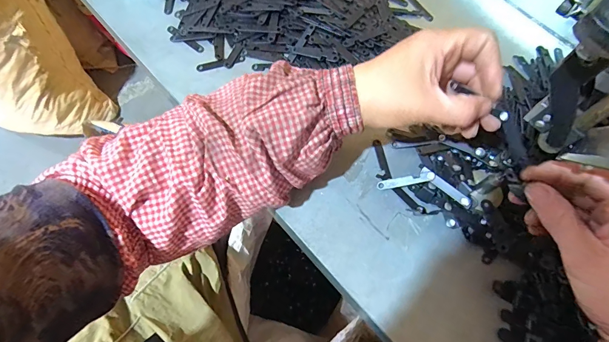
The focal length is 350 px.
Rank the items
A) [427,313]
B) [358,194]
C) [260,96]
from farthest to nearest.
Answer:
[358,194] → [427,313] → [260,96]

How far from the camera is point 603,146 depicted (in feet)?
0.67

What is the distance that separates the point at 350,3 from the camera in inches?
15.61

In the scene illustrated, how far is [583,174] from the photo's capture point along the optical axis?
9.36 inches

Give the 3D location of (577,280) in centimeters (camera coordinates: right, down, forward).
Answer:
(17.8, 7.1, 22.5)

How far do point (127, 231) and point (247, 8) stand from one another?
0.28 metres

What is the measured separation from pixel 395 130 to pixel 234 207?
18.0 centimetres

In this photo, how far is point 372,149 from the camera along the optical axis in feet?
1.14

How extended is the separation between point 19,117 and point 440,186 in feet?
4.15

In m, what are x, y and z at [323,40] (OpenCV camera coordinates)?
(0.021, -0.142, 0.377)

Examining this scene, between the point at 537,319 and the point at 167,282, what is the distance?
43.9 cm

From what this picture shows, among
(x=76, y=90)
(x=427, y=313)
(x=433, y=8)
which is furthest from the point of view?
(x=76, y=90)

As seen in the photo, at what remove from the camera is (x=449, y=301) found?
29.4 cm

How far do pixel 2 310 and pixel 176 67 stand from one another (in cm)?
27.1

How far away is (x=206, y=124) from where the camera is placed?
0.845ft

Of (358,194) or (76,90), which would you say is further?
(76,90)

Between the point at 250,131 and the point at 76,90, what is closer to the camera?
the point at 250,131

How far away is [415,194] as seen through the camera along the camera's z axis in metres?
0.33

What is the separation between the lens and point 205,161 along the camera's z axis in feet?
0.86

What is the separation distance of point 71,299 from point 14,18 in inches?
41.51

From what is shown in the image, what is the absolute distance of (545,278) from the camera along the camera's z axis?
0.953ft

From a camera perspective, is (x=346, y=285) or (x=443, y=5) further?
(x=443, y=5)

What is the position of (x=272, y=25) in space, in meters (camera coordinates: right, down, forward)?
(-0.036, -0.163, 0.386)
